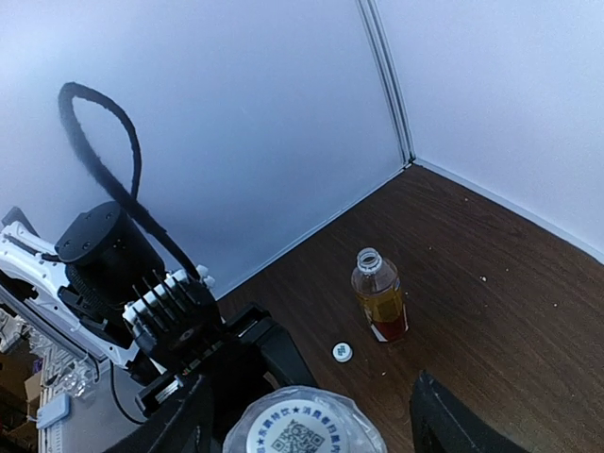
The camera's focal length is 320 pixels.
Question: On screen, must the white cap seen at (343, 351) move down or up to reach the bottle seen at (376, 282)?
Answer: up

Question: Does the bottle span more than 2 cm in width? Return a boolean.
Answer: true

